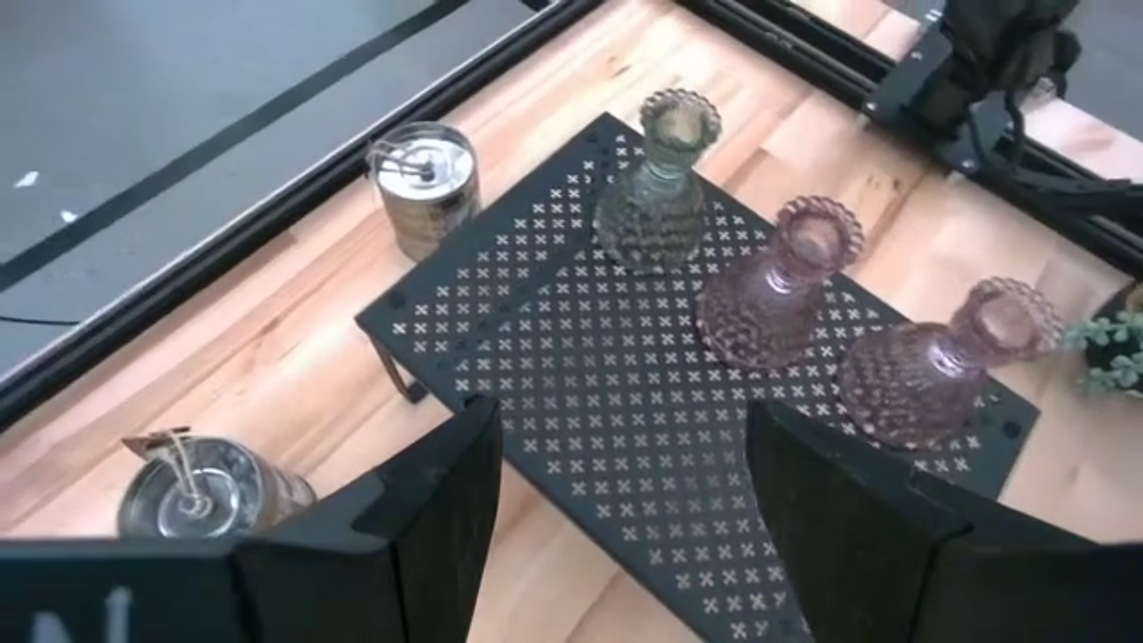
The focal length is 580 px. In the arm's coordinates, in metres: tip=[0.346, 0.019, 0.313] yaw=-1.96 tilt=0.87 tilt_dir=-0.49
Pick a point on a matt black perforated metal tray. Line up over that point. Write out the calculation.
Matt black perforated metal tray: pixel (518, 320)
Going straight down, the gripper lands at: (539, 589)
Gap right in the picture ≈ -0.023 m
Gap up in the picture ≈ 0.125 m
Picture right, in the arm's axes = (cos(yaw), sin(yaw)) = (cos(-1.96), sin(-1.96)) = (-0.379, -0.925)
Picture up, in the arm's axes = (-sin(yaw), cos(yaw)) = (0.925, -0.379)
Move = gap right · picture right + gap up · picture up = -0.023 · (-0.379, -0.925) + 0.125 · (0.925, -0.379) = (0.124, -0.026) m
New position = tip + move = (0.346, 0.019) + (0.124, -0.026) = (0.470, -0.007) m
Distance to move = √(0.124² + (-0.026)²) = 0.127 m
Already lined up (within 0.02 m)? 0.127 ≥ 0.02, so no
